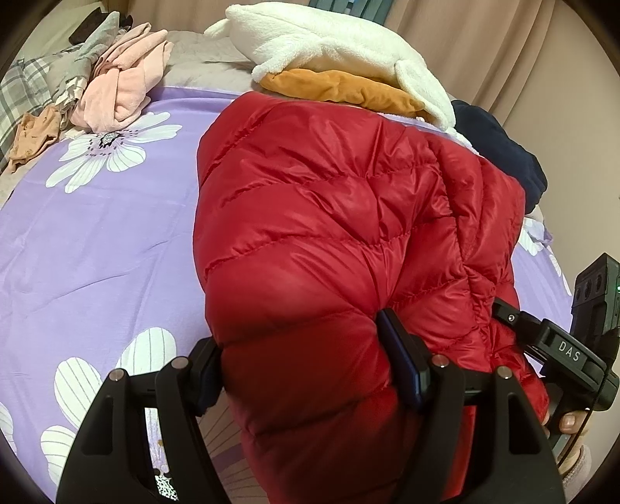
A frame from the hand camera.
Which one is farther, camera-wise: pixel (x=383, y=209) or pixel (x=464, y=125)?
=> The farther one is pixel (x=464, y=125).
Compute the depth of pixel (x=372, y=80) in camera coordinates.
=> 0.348 metres or so.
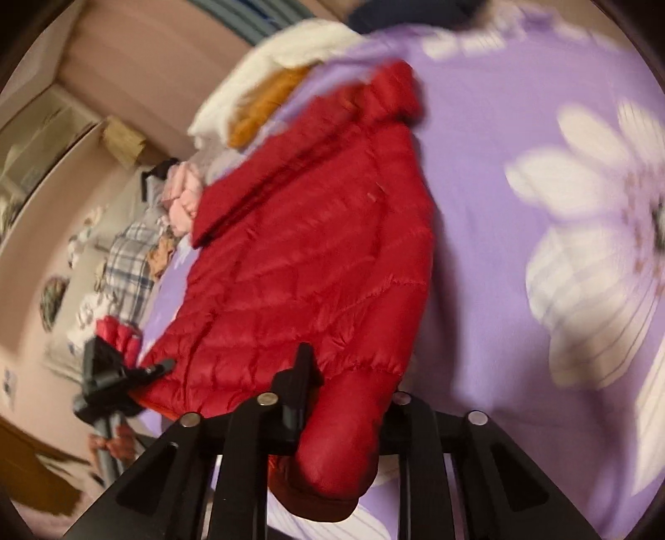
Which one is farther, camera-wise: pixel (x=156, y=184) or pixel (x=289, y=71)?
=> The farther one is pixel (x=156, y=184).
Compute the depth of pixel (x=472, y=395) in camera coordinates.
=> 0.095 metres or so.
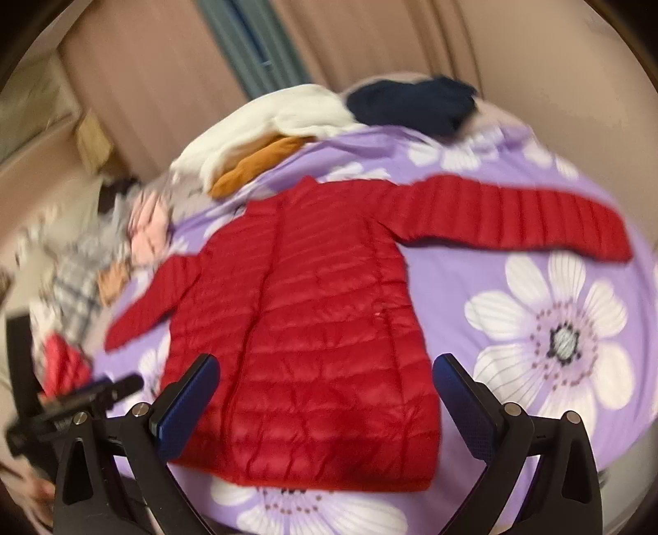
Which one is farther, camera-wise: pixel (x=399, y=133) or pixel (x=340, y=301)?
=> The farther one is pixel (x=399, y=133).
Compute the depth of pixel (x=123, y=284) in camera coordinates.
=> 0.620 metres or so.
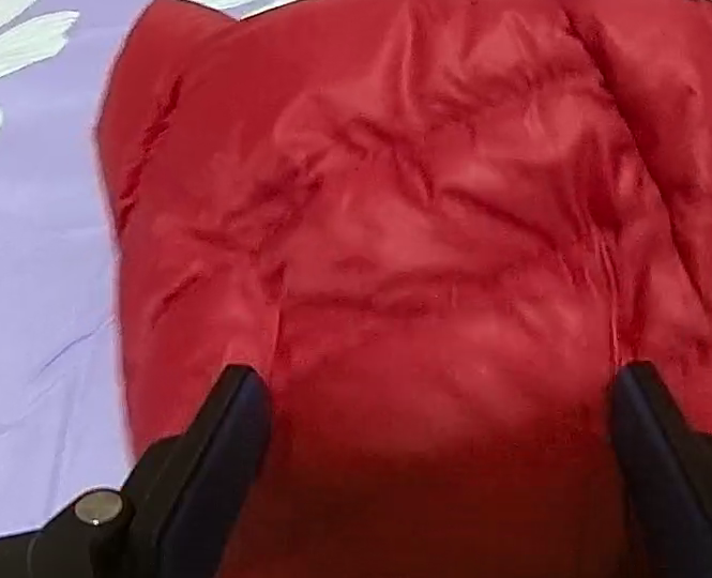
Which one is farther, camera-wise: pixel (x=65, y=238) or pixel (x=645, y=495)?
=> The farther one is pixel (x=65, y=238).
Compute the depth of pixel (x=63, y=411) in camera coordinates.
=> 0.222 metres or so.
